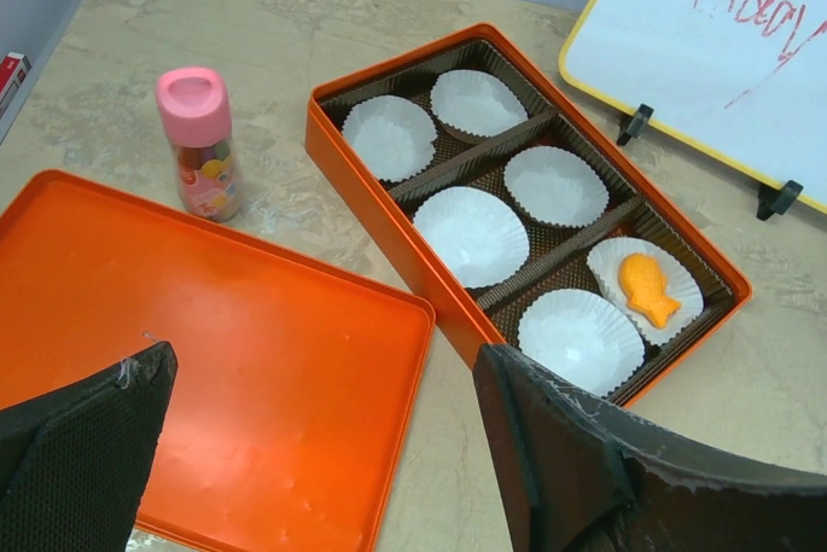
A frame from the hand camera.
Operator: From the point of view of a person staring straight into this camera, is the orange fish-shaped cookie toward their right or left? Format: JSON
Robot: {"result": "left"}
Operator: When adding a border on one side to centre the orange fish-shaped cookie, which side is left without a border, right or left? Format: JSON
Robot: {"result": "left"}
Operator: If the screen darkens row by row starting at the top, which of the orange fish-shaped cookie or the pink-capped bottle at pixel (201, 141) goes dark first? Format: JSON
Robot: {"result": "the pink-capped bottle"}
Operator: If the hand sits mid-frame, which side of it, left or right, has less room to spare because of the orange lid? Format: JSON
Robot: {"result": "left"}
